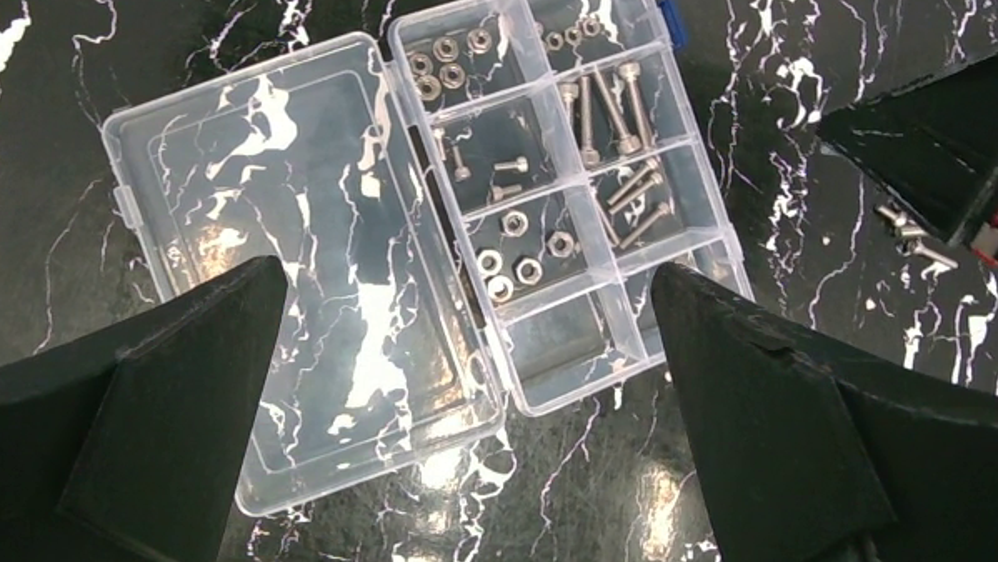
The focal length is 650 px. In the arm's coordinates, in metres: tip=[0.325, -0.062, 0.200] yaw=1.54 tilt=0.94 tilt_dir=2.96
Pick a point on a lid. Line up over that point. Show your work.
Lid: pixel (284, 159)
Where the gripper would land: (397, 254)
Gap right in the picture: about -0.057 m
Gap up in the picture: about 0.046 m
Picture right, in the arm's axes = (cos(yaw), sin(yaw)) = (cos(1.54), sin(1.54)) = (0.031, 1.000)
Picture up, in the arm's axes = (-sin(yaw), cos(yaw)) = (-1.000, 0.031)
Move = gap right * picture right + gap up * picture up = -0.057 * (0.031, 1.000) + 0.046 * (-1.000, 0.031) = (-0.048, -0.056) m
New position = tip + move = (0.325, -0.062) + (-0.048, -0.056) = (0.277, -0.118) m
Distance to move = sqrt((-0.048)^2 + (-0.056)^2) = 0.074 m
Lined up to begin with (within 0.02 m)? 0.074 >= 0.02, so no
